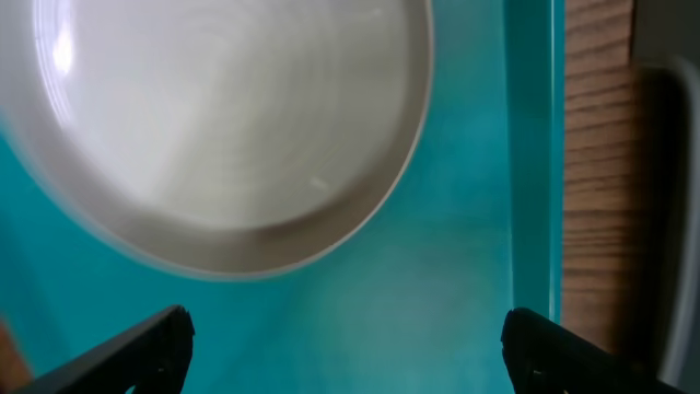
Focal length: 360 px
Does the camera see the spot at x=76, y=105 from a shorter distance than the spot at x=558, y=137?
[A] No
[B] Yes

A

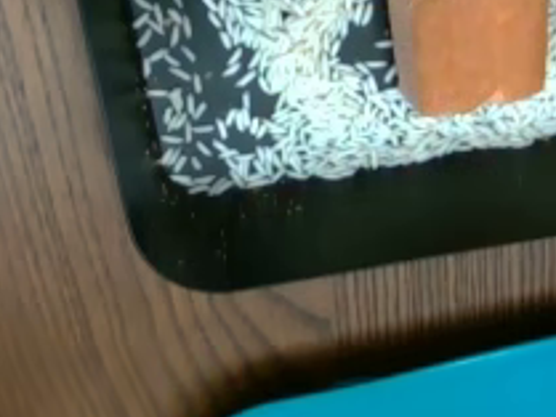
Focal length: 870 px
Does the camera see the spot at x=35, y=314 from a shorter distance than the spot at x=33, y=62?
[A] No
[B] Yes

A

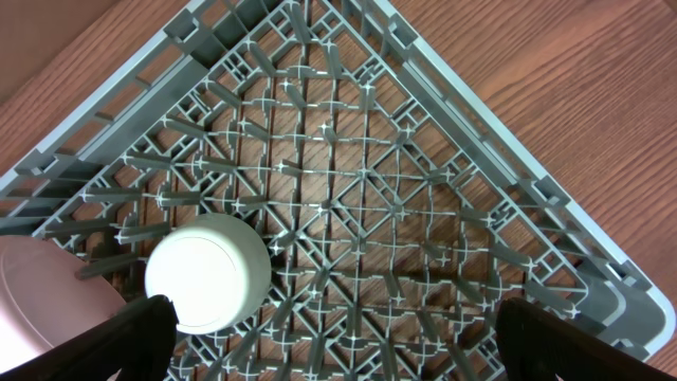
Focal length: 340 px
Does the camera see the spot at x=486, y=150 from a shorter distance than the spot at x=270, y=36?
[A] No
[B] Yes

B

